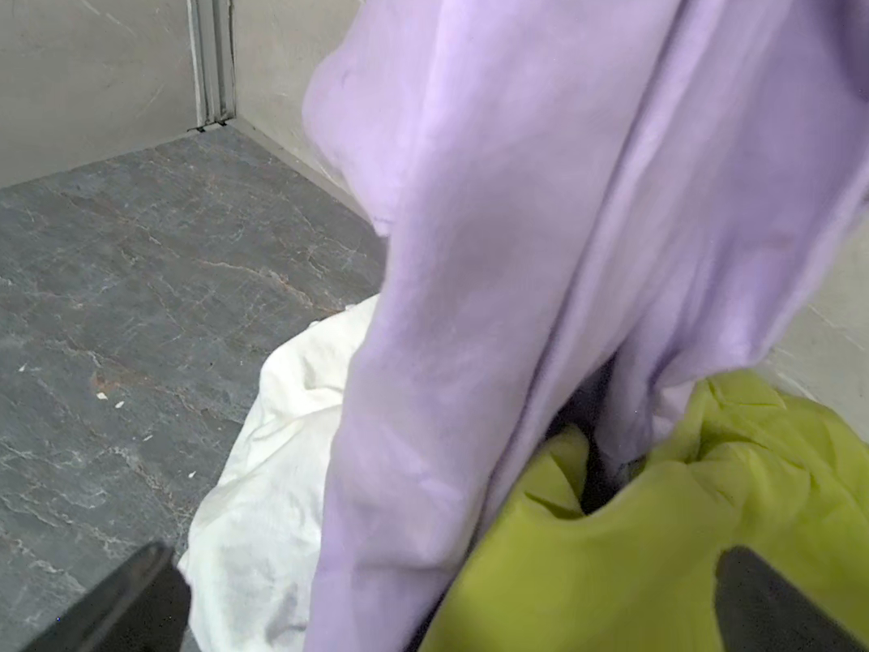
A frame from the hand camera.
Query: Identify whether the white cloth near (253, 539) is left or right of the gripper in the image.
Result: Left, as far as I can tell.
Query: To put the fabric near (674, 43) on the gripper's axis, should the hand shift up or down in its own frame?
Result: Move the gripper up.
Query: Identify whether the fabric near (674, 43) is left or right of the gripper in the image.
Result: Right, as far as I can tell.
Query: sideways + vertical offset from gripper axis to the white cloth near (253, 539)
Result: Move 3.7 in left and 6.0 in down.
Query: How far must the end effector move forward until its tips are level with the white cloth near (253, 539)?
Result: Close to 4.8 in.
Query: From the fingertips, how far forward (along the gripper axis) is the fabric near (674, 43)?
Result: Approx. 1.5 in.
